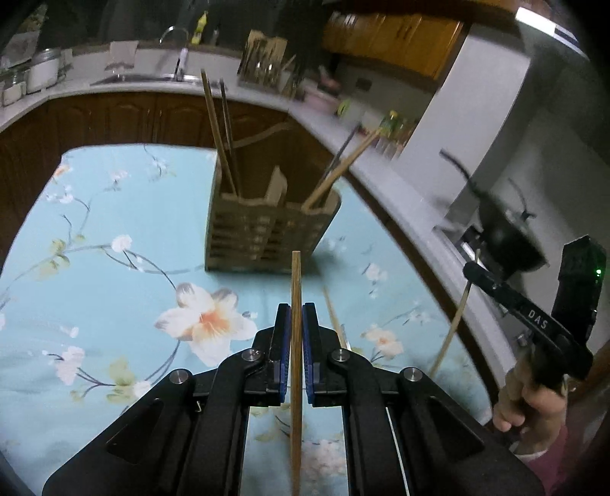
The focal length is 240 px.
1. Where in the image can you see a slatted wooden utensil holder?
(266,233)
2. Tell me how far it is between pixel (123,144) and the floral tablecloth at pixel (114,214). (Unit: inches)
That's roughly 40.7 inches.
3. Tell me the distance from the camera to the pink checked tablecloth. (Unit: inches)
No pink checked tablecloth in view, so I can't say.
